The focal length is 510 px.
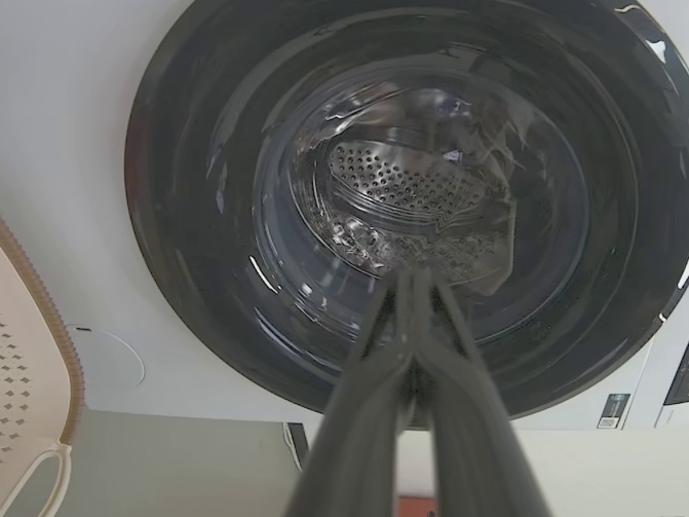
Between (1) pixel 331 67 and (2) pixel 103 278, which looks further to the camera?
(2) pixel 103 278

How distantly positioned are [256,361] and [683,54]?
18.24 inches

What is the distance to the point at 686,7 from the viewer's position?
0.297m

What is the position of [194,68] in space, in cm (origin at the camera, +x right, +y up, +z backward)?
(-10.9, 13.9, -36.6)

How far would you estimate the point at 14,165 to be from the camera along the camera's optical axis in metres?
0.480

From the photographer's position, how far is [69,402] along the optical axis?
1.696 feet

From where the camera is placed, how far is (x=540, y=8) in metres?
0.299

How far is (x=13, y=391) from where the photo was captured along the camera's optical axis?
50.9 centimetres

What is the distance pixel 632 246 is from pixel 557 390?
6.72 inches

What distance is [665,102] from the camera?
314 mm

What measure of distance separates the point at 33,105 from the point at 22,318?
7.12 inches

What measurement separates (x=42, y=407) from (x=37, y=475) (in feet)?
0.200

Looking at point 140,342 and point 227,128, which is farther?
point 140,342

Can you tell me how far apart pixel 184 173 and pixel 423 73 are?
21.1 cm

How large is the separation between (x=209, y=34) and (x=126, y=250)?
0.256 m

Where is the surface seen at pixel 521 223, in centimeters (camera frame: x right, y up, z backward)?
(16.6, 3.2, -45.2)

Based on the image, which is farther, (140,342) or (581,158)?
(140,342)

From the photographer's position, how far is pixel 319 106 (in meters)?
0.405

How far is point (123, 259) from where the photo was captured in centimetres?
53.1

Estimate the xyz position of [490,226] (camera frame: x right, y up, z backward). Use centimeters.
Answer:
(14.0, 3.0, -46.7)

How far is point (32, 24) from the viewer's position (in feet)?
1.287
